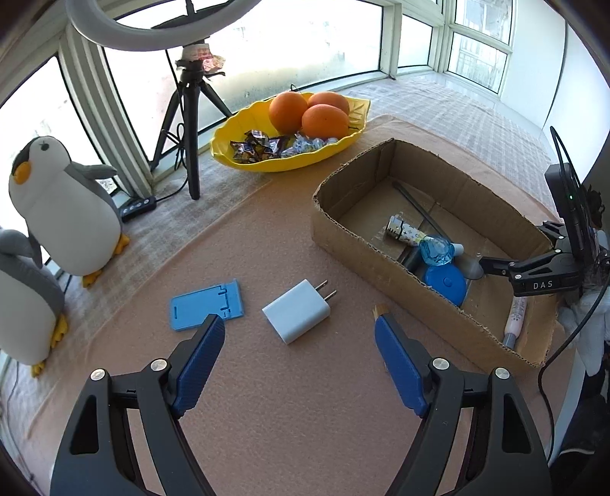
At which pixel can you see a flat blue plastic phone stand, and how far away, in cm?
[205,305], 20.7 cm

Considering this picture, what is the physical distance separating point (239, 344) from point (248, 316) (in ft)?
0.089

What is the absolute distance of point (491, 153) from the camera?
365 mm

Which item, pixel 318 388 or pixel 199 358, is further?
pixel 318 388

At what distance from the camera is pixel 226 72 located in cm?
32.9

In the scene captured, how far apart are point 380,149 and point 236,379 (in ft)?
0.919

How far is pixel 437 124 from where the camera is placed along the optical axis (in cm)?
42.3

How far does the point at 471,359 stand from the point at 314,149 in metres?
0.308

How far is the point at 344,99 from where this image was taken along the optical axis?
0.340 meters

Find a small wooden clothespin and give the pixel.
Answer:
(380, 311)

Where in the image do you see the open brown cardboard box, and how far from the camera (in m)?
(366, 248), 0.167 m

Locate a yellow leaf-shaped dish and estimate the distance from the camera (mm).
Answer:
(267, 165), 258 mm

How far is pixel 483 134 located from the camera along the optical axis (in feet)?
1.374

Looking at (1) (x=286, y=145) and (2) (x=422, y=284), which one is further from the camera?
(1) (x=286, y=145)

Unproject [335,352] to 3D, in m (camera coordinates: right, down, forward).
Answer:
(0.029, 0.082, 0.182)

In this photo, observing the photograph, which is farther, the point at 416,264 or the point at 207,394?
the point at 416,264

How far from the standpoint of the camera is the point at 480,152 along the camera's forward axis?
36.1 cm

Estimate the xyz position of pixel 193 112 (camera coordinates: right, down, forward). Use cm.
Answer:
(-13.9, -18.4, 24.2)

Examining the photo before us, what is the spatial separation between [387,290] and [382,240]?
6.0 centimetres

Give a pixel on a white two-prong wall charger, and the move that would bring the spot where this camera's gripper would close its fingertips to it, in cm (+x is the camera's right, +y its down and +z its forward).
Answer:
(296, 311), offset (-0.3, 1.1, 5.2)

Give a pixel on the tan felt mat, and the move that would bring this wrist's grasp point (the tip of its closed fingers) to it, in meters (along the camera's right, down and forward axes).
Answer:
(160,267), offset (-0.162, -0.019, 0.106)

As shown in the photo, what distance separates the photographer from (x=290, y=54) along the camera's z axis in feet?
1.287

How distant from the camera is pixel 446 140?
0.369m
